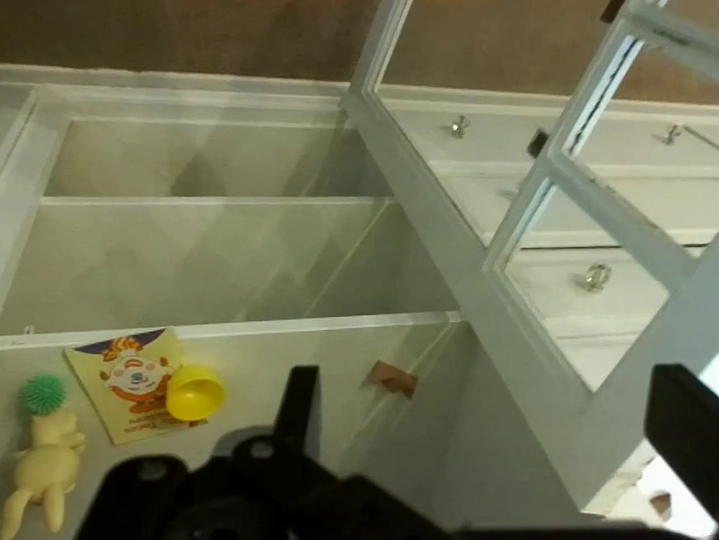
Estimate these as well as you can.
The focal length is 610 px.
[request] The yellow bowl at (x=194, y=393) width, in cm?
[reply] 5.8 centimeters, roughly.
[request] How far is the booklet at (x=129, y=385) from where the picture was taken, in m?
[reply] It's about 0.634 meters away.
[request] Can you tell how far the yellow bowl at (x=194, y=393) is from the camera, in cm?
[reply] Its depth is about 62.9 centimeters.
